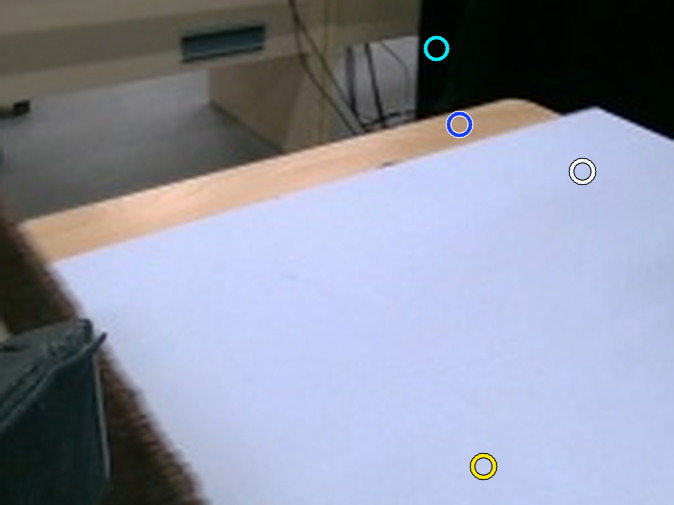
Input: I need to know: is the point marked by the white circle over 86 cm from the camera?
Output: no
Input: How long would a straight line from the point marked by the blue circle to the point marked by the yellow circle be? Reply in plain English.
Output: The distance of the point marked by the blue circle from the point marked by the yellow circle is about 47.9 cm.
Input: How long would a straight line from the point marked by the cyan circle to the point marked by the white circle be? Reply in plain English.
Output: In the real scene, the point marked by the cyan circle and the point marked by the white circle are separated by 108.3 cm, point to point.
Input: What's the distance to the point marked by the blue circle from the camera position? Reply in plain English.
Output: The camera is separated from the point marked by the blue circle by 75.4 cm.
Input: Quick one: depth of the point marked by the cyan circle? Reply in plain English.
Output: Looking through the camera, the point marked by the cyan circle is about 164.1 cm away.
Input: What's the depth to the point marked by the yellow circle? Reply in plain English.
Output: From the look of it, the point marked by the yellow circle is 34.0 cm from the camera.
